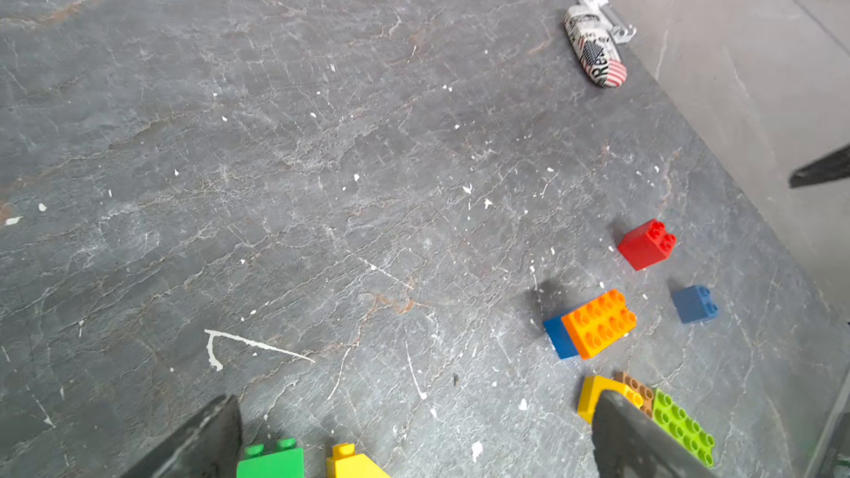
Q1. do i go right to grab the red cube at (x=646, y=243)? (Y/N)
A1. Y

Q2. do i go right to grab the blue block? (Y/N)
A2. Y

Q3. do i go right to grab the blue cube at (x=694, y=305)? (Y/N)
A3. Y

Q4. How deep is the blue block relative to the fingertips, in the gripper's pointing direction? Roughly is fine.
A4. ~7 inches

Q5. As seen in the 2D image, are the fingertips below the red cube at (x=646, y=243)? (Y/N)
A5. Y

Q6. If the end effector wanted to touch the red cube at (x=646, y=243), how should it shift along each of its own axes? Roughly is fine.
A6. 9 inches right; 4 inches down; 10 inches forward

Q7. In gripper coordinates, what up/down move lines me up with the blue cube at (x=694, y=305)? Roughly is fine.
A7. 6 inches down

